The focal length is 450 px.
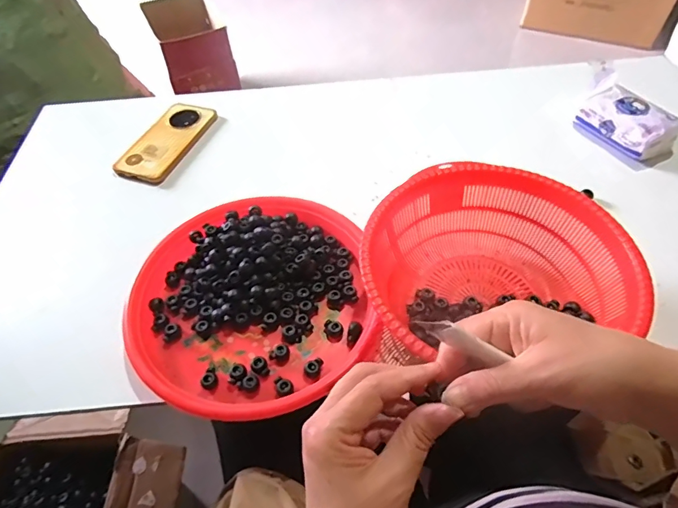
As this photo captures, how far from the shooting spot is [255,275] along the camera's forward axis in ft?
1.489

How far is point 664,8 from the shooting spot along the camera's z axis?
5.073 feet

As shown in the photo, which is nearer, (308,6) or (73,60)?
(73,60)

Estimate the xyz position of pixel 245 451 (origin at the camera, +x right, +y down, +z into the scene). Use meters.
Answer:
(-0.108, 0.229, 0.519)

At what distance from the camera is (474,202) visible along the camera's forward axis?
0.474 meters

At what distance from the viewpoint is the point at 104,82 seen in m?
0.964

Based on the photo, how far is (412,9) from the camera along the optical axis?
6.762 ft

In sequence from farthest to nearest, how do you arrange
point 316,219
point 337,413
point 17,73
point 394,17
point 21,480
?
point 394,17
point 17,73
point 21,480
point 316,219
point 337,413

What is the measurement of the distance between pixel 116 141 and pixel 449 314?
56.6cm

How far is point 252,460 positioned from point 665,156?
649mm

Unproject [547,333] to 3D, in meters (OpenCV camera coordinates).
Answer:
(0.117, 0.045, 0.250)

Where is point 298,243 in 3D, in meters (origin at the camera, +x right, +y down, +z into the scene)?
(-0.044, -0.012, 0.492)

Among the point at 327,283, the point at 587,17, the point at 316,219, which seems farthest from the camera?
the point at 587,17

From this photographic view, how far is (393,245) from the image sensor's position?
45.6cm

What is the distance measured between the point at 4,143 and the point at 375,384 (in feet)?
3.048

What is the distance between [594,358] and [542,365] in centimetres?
2.5

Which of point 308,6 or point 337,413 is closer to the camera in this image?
point 337,413

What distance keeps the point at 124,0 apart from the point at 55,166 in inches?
67.91

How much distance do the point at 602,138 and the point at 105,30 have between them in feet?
6.407

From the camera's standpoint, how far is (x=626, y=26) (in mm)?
1628

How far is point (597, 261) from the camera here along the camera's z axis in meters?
0.418

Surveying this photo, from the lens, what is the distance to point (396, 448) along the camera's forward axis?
0.796ft

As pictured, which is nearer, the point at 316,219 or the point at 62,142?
the point at 316,219
